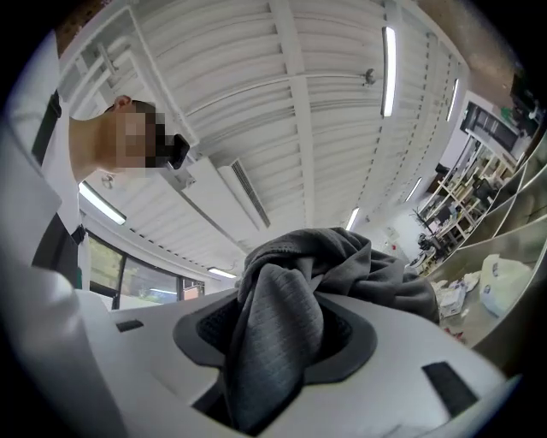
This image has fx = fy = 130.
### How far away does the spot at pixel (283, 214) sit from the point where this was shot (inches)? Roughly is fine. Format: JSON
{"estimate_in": 111}

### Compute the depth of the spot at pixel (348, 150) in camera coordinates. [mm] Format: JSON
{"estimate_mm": 1946}

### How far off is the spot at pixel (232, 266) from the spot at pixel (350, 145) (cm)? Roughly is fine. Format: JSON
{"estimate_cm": 441}

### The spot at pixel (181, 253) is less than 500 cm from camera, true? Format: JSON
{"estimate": true}

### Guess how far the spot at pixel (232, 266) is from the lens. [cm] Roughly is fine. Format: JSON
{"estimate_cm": 391}

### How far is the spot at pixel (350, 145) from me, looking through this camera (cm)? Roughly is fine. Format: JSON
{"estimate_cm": 187}

